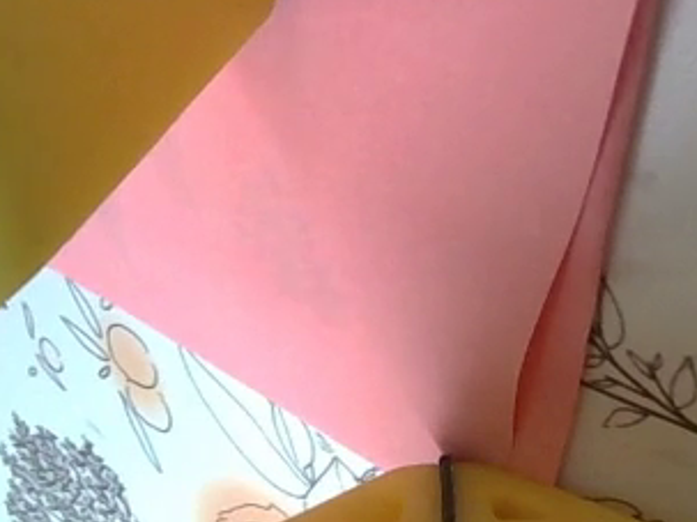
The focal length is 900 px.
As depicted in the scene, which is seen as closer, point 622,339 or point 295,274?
point 622,339

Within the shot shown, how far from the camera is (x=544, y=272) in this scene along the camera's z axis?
7.5 cm

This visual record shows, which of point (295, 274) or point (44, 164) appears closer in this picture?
point (44, 164)

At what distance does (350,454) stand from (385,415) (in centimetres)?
1.2

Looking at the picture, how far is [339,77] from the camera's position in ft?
0.266

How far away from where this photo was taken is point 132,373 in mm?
134

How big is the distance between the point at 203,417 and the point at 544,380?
0.059m

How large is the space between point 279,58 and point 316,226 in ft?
0.058

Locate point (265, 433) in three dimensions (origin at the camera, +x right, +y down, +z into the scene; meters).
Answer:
(-0.010, 0.021, 0.117)

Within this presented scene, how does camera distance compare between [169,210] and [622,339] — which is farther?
[169,210]

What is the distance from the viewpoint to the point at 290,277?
3.90 inches

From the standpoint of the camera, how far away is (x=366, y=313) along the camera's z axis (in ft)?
0.305

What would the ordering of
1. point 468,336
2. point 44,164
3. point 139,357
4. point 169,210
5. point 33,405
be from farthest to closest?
point 33,405 → point 139,357 → point 169,210 → point 468,336 → point 44,164

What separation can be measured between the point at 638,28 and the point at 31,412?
13.7cm

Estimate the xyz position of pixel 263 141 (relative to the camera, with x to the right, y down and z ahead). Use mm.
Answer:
(-9, -12, 92)

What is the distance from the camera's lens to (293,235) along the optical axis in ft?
0.314

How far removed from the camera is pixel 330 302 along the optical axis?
0.316 ft

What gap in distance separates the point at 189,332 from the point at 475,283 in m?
0.050

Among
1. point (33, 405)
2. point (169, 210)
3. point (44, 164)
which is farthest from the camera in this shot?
point (33, 405)

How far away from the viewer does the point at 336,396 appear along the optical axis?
0.103 meters

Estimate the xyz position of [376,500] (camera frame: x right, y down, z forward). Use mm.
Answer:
(3, 21, 84)

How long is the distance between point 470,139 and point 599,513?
0.112 feet

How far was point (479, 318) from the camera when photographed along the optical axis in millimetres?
82
